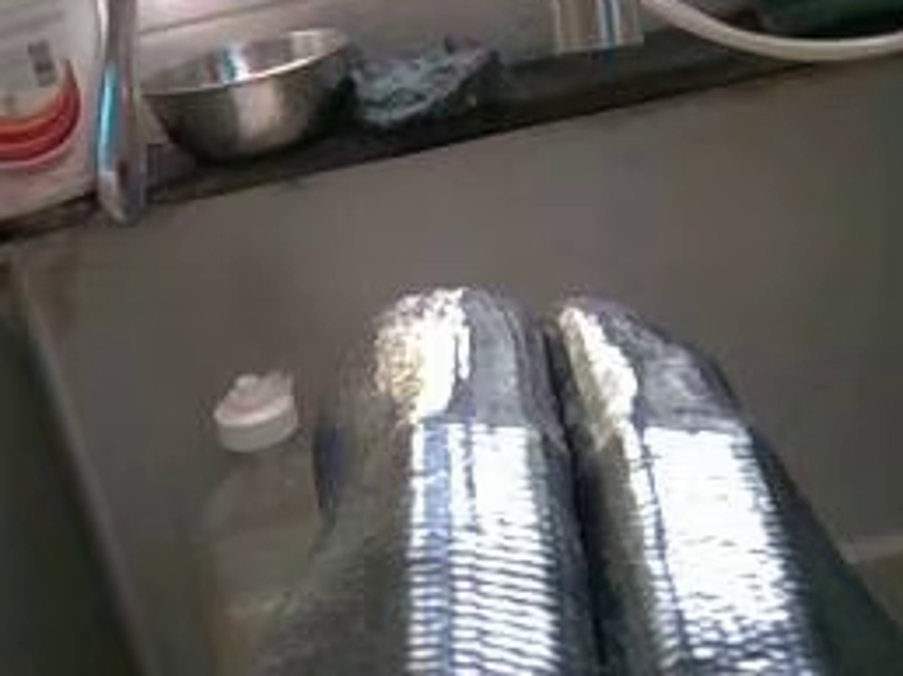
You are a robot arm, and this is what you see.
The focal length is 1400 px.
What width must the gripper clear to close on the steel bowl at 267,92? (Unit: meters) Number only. 0.074
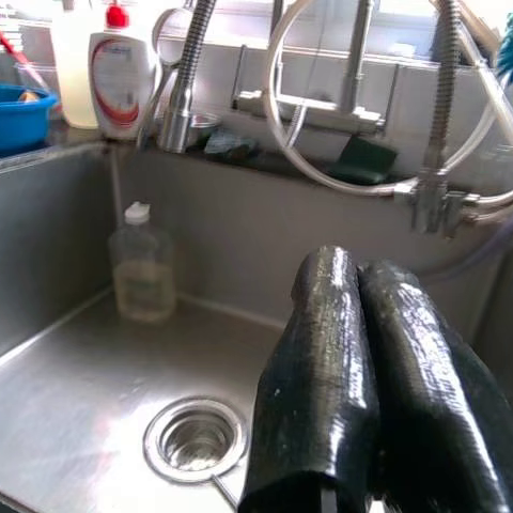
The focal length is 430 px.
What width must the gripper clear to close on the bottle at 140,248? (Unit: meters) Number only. 0.079
